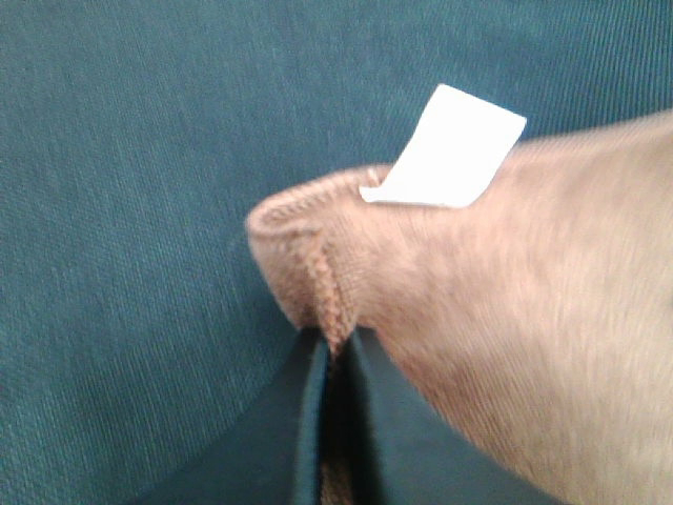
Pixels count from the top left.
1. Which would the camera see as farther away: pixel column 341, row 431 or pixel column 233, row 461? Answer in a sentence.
Out of pixel column 341, row 431 and pixel column 233, row 461, the one further from the camera is pixel column 341, row 431.
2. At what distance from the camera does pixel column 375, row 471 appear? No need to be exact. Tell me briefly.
Pixel column 375, row 471 is at a depth of 7 centimeters.
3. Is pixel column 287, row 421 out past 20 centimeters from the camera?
No
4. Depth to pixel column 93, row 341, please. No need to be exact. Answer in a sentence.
Along the camera's viewing axis, pixel column 93, row 341 is 16 centimeters out.
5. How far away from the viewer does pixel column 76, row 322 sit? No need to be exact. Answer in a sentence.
The picture puts pixel column 76, row 322 at a depth of 16 centimeters.
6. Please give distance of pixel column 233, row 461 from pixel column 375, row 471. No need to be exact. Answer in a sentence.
Measured in 3D, the distance from pixel column 233, row 461 to pixel column 375, row 471 is 2 centimeters.
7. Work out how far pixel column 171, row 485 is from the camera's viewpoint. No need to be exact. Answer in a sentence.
The camera is separated from pixel column 171, row 485 by 6 centimeters.
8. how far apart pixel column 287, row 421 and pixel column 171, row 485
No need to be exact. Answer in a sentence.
Going straight from pixel column 287, row 421 to pixel column 171, row 485 covers 2 centimeters.
